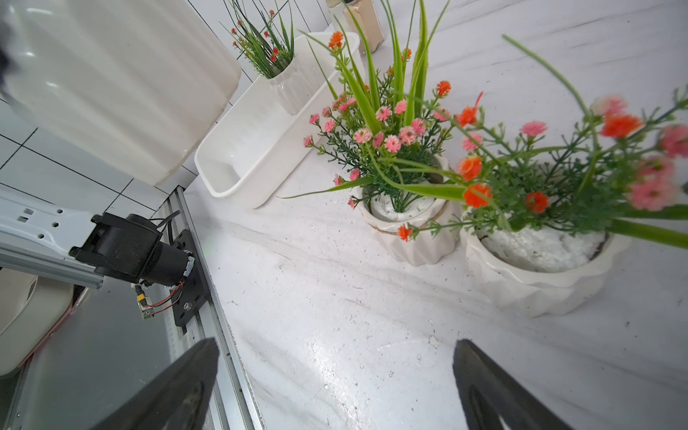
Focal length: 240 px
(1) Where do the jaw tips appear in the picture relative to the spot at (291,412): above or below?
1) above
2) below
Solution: 1
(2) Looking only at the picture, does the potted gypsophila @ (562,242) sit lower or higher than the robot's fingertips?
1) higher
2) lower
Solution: 1
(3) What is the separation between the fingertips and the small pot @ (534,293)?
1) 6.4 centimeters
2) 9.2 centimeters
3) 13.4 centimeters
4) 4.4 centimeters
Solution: 3
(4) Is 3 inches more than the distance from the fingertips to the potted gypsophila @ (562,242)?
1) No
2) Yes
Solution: 1
